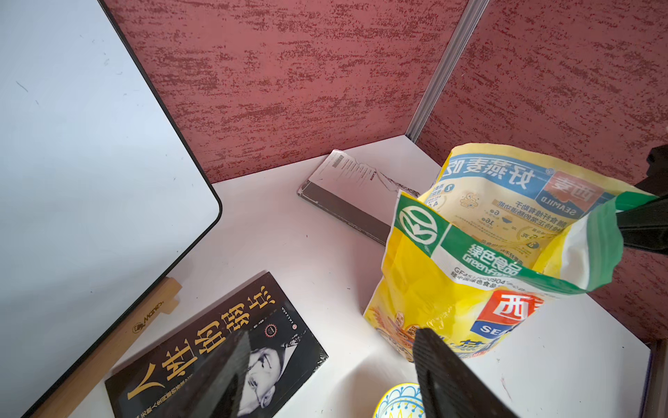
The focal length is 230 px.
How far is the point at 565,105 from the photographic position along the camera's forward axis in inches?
20.17

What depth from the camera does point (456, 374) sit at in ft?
0.227

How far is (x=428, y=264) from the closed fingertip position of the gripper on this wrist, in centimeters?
12.2

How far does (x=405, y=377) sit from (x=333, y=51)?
532 mm

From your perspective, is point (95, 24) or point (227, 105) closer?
point (95, 24)

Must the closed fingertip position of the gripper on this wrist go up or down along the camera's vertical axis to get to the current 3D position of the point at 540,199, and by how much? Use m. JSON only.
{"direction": "up", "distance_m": 0.057}

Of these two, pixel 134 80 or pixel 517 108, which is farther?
pixel 517 108

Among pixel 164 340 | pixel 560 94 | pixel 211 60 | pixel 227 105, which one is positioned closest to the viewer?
pixel 164 340

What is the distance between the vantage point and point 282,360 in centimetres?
30.4

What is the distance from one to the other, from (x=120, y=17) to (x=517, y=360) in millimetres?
716

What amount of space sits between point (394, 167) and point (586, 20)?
448 millimetres

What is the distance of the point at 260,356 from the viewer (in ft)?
0.990

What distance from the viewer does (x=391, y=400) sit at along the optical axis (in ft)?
0.912

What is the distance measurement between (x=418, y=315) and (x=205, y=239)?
34.6 centimetres

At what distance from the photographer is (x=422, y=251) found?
189 millimetres

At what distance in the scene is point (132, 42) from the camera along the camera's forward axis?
287 mm

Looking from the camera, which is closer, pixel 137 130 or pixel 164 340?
pixel 137 130

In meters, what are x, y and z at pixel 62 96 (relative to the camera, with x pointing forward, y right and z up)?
(0.208, -0.240, 0.092)

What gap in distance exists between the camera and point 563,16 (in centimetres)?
47.9

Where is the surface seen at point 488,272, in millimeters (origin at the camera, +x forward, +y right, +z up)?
(159, 106, -42)

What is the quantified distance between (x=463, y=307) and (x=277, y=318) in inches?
9.63

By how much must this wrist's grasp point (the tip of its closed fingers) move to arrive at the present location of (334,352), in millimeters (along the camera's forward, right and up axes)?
(240, 4, -144)

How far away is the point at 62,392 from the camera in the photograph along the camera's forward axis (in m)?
0.213

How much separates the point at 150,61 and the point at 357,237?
409 mm

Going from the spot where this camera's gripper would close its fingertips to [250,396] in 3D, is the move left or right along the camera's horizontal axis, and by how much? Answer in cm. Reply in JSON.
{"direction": "left", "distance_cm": 9.6}

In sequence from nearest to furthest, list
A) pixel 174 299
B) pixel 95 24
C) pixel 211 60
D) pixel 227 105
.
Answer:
pixel 95 24 < pixel 174 299 < pixel 211 60 < pixel 227 105

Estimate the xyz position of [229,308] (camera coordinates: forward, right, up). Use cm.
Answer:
(32.8, -14.3, -13.2)
